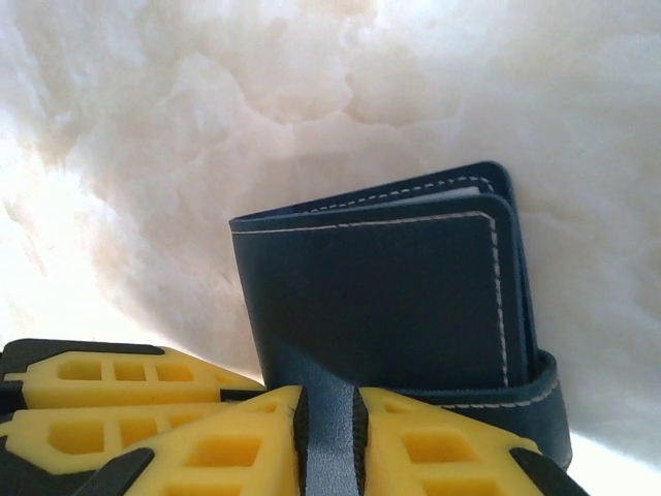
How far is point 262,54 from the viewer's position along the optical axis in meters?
0.115

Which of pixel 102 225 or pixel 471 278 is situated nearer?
pixel 471 278

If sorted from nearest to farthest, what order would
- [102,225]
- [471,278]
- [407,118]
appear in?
[471,278] < [407,118] < [102,225]

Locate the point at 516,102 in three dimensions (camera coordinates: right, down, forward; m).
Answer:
(0.038, -0.031, 0.083)

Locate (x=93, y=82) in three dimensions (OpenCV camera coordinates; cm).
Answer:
(-9.5, -6.8, 16.0)

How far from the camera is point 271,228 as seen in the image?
99 millimetres

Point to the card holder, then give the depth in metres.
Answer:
(382, 300), 0.086 metres

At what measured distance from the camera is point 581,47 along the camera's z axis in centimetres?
7.6

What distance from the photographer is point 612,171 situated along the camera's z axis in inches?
3.03

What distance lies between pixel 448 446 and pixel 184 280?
11.5 centimetres

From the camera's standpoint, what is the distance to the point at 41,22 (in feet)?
0.562

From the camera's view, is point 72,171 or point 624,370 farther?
point 72,171

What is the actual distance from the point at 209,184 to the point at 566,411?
4.71 inches

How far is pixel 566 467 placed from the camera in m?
0.088

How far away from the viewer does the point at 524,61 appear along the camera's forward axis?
0.081 m

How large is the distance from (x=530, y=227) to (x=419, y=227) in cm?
2.7

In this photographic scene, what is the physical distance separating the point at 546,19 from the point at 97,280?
196 mm

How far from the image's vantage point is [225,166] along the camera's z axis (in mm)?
131
